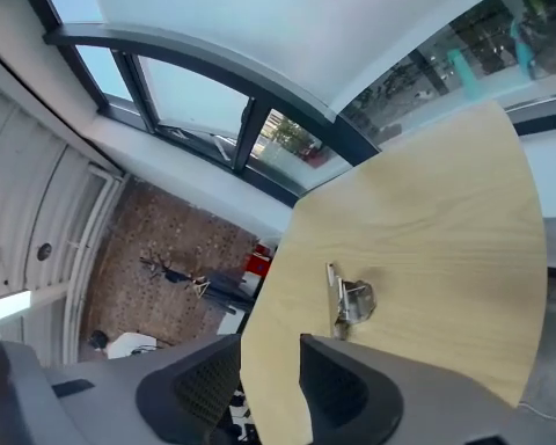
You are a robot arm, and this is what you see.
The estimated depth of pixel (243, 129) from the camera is 98 cm.
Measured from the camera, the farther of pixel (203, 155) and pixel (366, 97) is pixel (203, 155).
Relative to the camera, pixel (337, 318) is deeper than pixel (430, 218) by 3 cm.
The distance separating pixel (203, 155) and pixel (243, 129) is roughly 68 cm.
